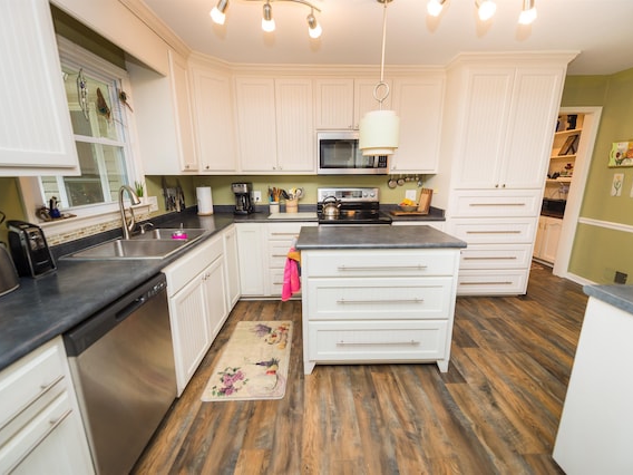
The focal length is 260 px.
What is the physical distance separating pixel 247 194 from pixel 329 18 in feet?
6.14

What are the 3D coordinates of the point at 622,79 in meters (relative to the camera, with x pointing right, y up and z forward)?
(3.44, 1.77, 2.90)

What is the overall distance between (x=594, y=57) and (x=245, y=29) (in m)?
3.35

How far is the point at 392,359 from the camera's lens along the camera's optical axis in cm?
185

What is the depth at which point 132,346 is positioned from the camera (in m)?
1.18

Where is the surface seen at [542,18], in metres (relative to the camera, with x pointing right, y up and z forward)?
(1.68, 1.63, 1.93)

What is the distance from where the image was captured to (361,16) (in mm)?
1890

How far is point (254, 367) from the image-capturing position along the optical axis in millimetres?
1920

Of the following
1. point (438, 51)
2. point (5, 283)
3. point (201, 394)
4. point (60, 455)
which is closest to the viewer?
point (60, 455)

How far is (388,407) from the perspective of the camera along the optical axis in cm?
158

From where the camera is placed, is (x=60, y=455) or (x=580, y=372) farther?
(x=580, y=372)

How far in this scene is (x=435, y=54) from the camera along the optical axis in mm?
2512

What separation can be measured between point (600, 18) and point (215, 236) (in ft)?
11.1

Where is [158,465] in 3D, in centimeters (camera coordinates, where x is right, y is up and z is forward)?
(-77, -111, 127)

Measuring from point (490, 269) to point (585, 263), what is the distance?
1.48 m

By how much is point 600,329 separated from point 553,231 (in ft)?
12.2

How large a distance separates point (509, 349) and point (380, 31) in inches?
109

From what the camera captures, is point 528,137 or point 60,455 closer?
point 60,455

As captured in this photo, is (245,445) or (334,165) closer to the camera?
(245,445)

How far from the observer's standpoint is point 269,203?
3265 millimetres

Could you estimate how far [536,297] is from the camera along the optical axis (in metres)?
2.99

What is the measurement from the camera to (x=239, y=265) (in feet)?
9.38

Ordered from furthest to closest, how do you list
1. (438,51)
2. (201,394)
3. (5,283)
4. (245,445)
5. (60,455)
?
1. (438,51)
2. (201,394)
3. (245,445)
4. (5,283)
5. (60,455)
